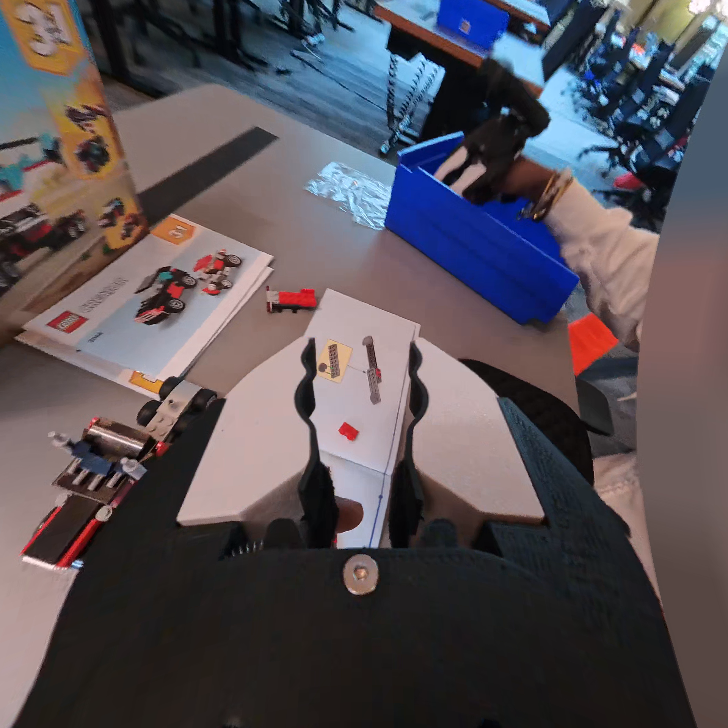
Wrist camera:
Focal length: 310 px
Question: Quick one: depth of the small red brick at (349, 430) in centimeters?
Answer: 27.5 centimetres.

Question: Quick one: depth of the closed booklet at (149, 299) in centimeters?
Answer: 30.1 centimetres.

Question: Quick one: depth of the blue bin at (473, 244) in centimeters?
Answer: 41.2 centimetres.

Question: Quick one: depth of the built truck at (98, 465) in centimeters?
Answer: 17.4 centimetres.

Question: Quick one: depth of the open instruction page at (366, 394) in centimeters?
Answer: 31.1 centimetres.

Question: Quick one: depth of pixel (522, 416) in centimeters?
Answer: 8.6 centimetres.

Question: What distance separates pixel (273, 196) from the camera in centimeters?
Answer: 45.1 centimetres.

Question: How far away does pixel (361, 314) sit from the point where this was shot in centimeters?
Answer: 37.2 centimetres.

